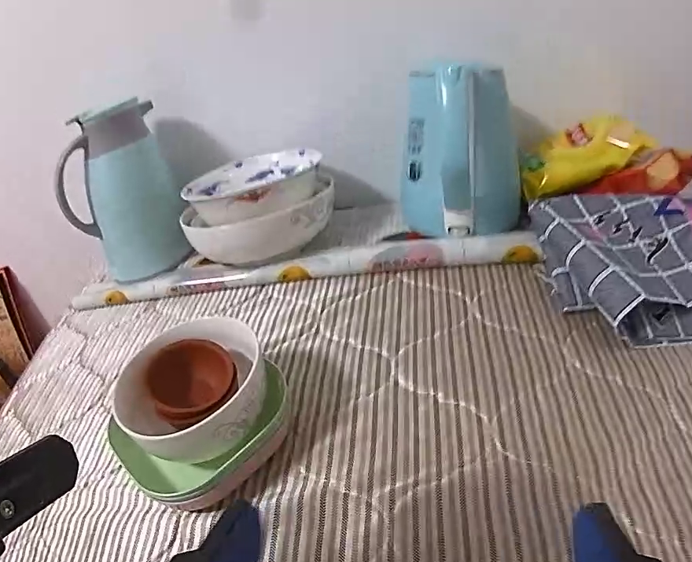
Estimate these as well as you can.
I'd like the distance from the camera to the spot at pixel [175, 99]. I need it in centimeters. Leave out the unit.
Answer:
64.1
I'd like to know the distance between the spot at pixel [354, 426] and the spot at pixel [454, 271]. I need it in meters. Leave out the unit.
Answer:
0.223
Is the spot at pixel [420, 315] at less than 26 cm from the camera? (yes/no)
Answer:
no
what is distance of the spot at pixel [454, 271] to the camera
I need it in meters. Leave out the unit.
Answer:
0.510
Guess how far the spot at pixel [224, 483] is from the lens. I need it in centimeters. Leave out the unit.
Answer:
30.4
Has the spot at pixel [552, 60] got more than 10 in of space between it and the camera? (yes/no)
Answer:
yes
